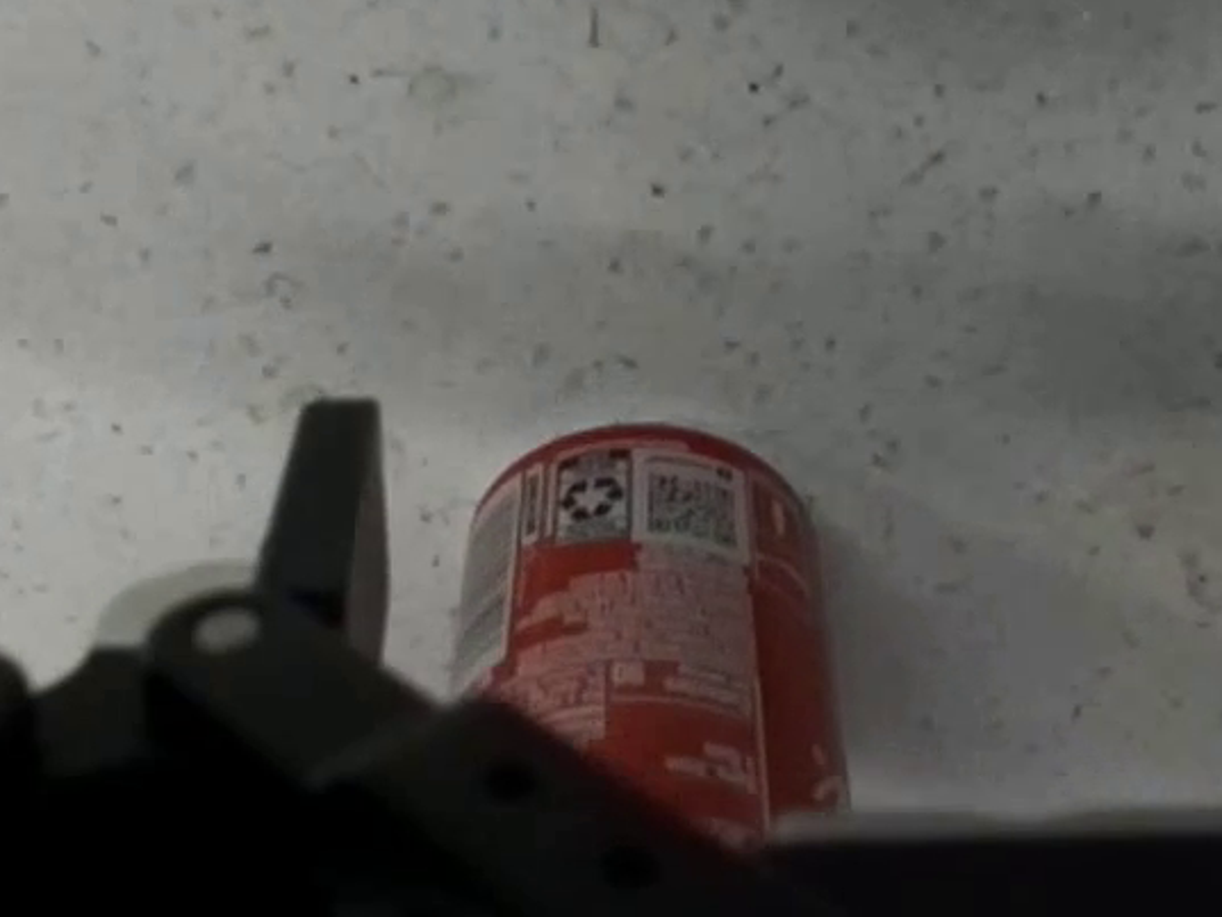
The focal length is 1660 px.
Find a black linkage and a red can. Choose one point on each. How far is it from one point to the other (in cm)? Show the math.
Black linkage: pixel (408, 774), depth ≈ 9.0 cm
Red can: pixel (658, 583), depth ≈ 22.8 cm
Offset in the image plane ≈ 3.0 cm
Depth offset = 22.8 − 9.0 = 13.8 cm
Total distance = √(offset in the image plane² + depth offset²) = √(3.0² + 13.8²) = 14.1 cm
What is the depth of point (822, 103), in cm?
23.0
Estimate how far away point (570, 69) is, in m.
0.229
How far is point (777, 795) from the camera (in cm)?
20.4
